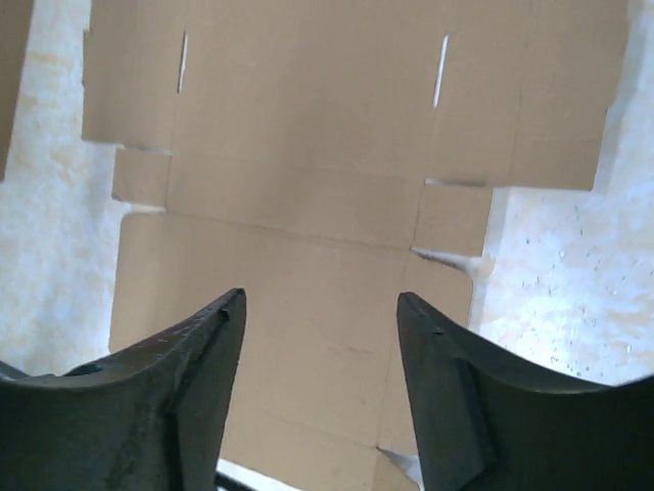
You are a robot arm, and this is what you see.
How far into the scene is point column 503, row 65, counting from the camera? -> 0.317 m, roughly.
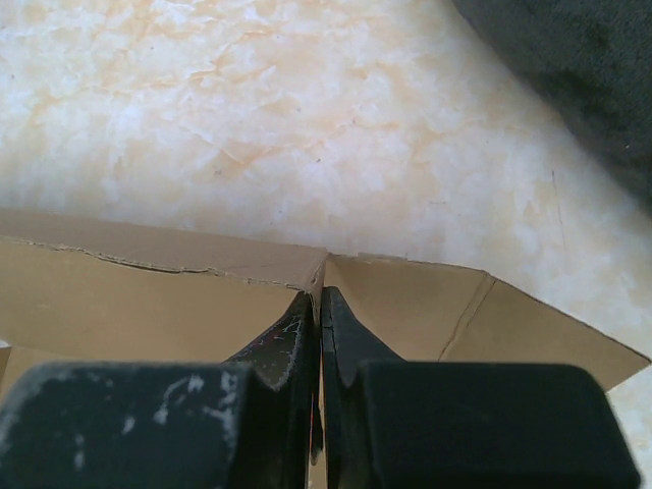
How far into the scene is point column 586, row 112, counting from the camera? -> 0.243 m, roughly.
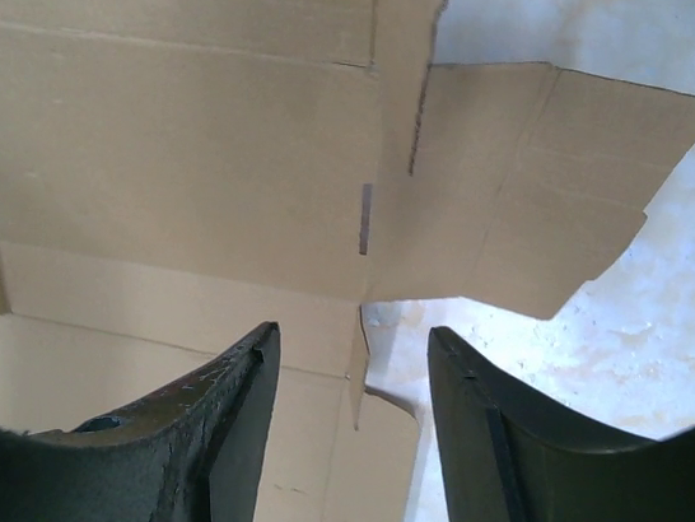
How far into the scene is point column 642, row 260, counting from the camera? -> 0.302 m, roughly.
